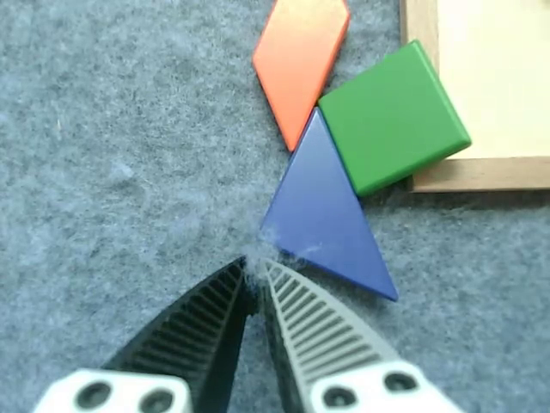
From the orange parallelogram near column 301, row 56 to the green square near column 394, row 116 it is 4 cm.
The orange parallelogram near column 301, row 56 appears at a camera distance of 13 cm.
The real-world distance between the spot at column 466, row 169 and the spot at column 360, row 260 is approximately 4 cm.
